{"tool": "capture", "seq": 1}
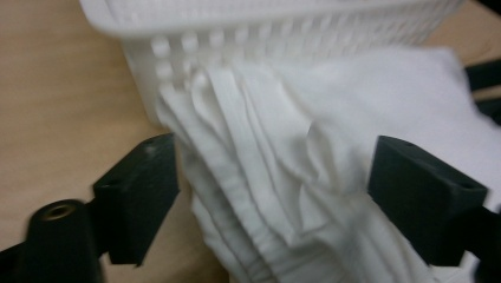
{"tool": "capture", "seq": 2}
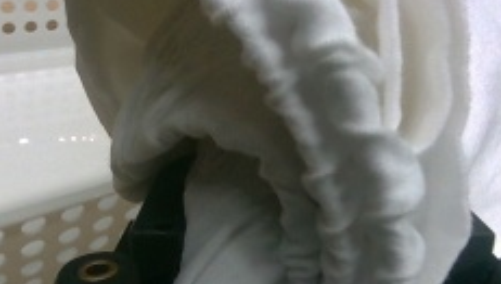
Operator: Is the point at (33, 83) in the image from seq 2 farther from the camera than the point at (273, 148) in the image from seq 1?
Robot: yes
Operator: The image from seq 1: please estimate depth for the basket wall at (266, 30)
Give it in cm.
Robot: 14.7 centimetres
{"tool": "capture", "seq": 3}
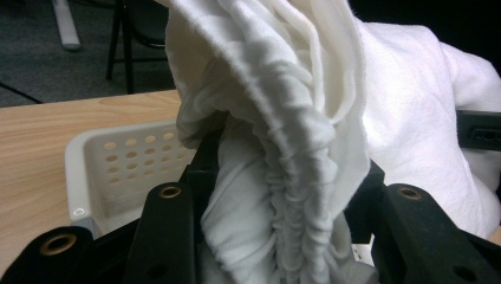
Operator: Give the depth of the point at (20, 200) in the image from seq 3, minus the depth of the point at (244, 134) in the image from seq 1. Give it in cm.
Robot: 10.4 centimetres
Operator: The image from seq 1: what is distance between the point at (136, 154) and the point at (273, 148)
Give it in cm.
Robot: 5.3 centimetres
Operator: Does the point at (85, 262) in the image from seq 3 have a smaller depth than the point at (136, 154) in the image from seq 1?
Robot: yes
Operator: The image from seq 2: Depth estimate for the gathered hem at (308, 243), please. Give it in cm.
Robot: 6.9 centimetres
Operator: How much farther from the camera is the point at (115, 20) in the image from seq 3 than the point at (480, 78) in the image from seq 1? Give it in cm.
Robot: 58.7 centimetres
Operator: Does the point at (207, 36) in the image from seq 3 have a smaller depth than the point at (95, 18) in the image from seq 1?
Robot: yes
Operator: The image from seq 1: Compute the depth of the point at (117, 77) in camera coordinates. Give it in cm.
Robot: 20.4 centimetres
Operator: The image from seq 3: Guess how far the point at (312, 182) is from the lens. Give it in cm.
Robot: 6.2 centimetres
